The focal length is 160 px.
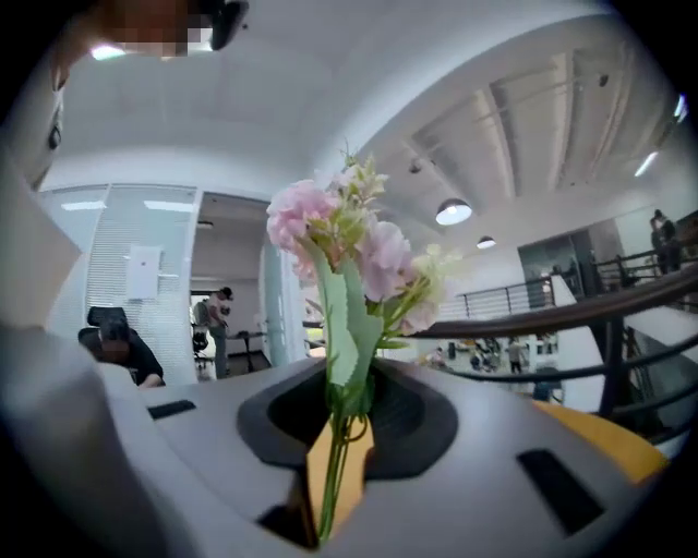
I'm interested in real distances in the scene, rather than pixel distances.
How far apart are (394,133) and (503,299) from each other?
548.9cm

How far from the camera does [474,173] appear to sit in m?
2.742

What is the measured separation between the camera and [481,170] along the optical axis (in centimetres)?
261.5

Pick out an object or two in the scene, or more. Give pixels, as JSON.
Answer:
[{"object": "flowers", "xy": [338, 234]}]

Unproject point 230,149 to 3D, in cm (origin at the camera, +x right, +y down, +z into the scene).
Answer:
(-138.7, -147.8, 135.3)

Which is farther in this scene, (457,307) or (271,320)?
(457,307)

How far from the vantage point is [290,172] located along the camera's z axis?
5.774 feet

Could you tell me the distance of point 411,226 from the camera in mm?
4685

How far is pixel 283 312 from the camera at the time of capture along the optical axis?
1.473m

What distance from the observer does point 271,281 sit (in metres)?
1.868

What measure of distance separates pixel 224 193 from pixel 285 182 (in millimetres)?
697

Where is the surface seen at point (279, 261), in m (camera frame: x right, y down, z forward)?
(-0.712, -0.168, 1.563)

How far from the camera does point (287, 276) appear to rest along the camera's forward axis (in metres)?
1.546

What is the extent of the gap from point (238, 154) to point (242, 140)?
27.1 cm

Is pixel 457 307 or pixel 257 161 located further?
pixel 457 307

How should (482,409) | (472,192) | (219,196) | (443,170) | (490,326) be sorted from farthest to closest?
(472,192), (443,170), (219,196), (490,326), (482,409)

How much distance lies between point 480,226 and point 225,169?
20.036ft

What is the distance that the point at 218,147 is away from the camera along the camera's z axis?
1.266 meters
